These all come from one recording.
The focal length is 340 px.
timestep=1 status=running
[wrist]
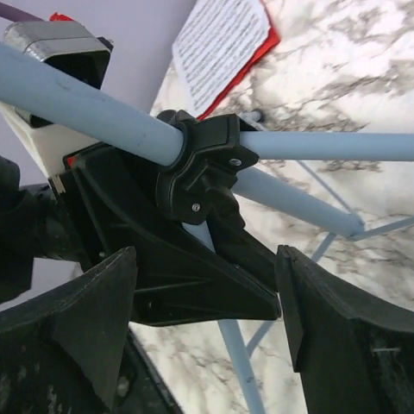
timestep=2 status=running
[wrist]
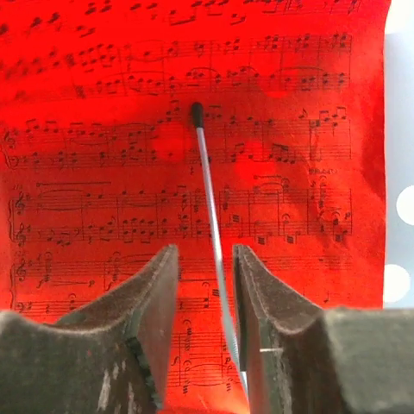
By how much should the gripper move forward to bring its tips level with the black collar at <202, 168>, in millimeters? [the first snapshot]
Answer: 33 mm
